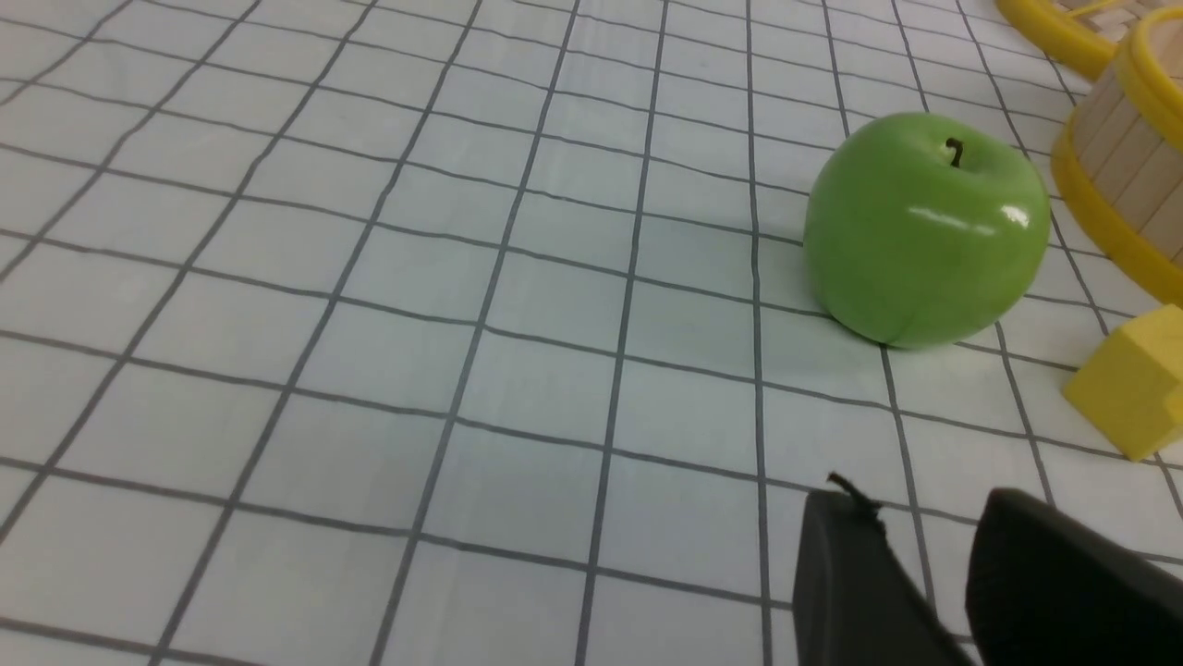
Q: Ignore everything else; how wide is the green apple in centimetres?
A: The real width of the green apple is roughly 8 centimeters.
